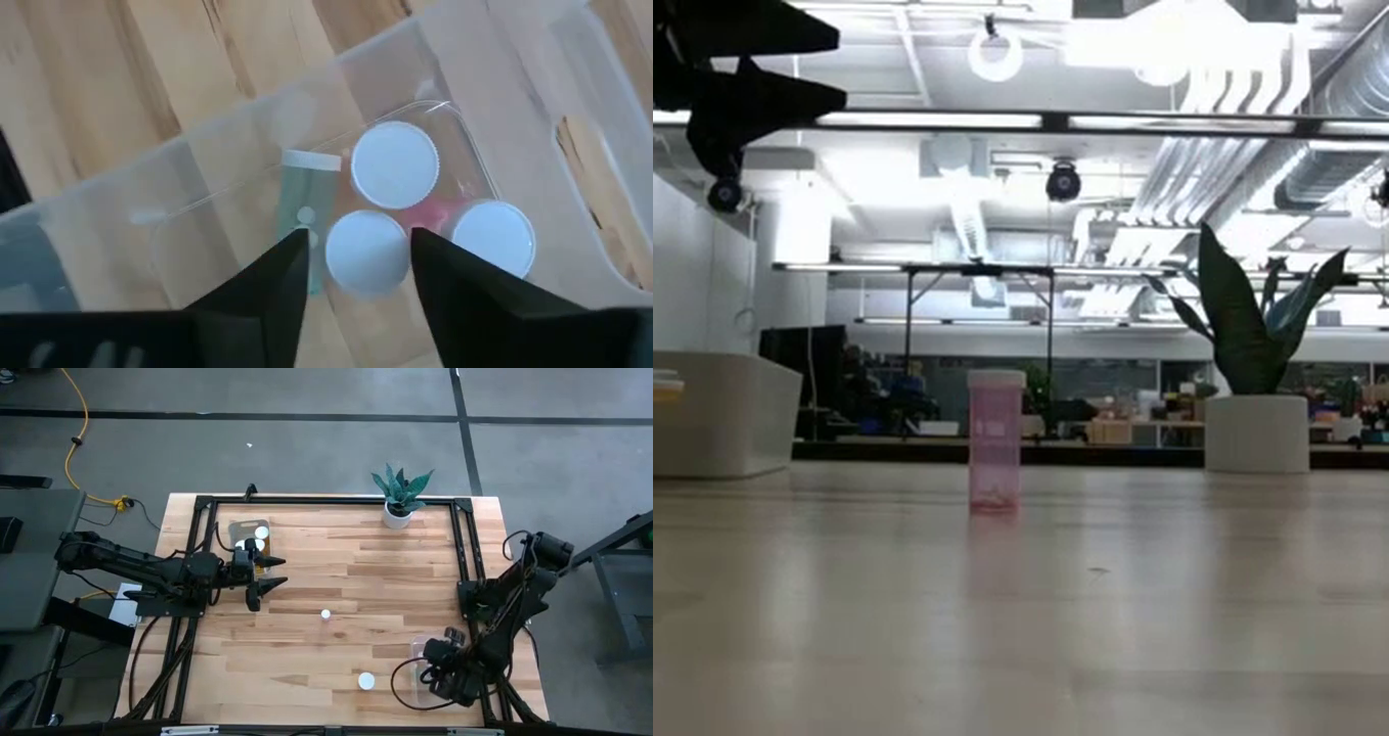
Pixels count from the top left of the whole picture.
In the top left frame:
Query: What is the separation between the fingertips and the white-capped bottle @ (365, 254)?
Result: About 10 millimeters straight-line.
